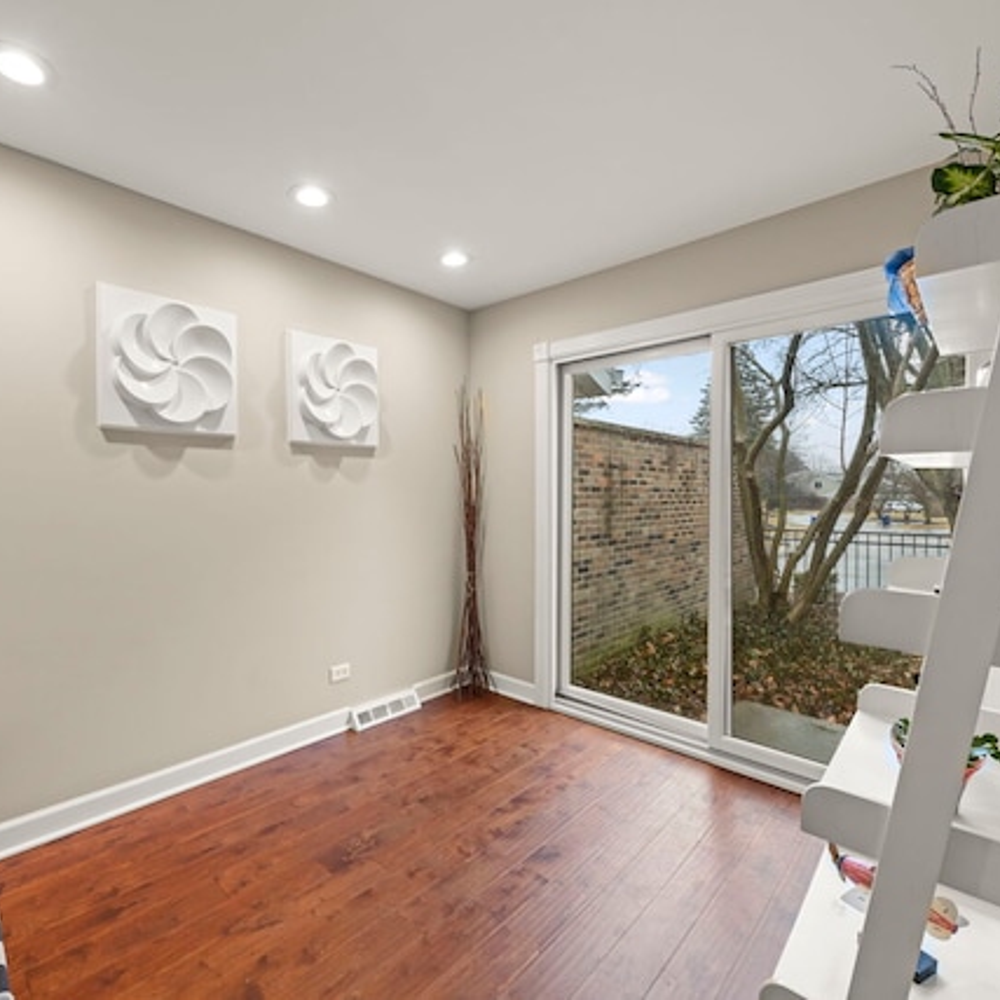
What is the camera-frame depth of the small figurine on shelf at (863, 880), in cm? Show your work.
Edges: (827, 846), (959, 928)
Actual span across the line of sight ≈ 30.7 cm
Span in the image = √((959 - 827)² + (928 - 846)²) = 155 px
Focal length ≈ 590 px
Distance = focal length · actual span / span in the image = 590 · 30.7 / 155 = 116.9 cm
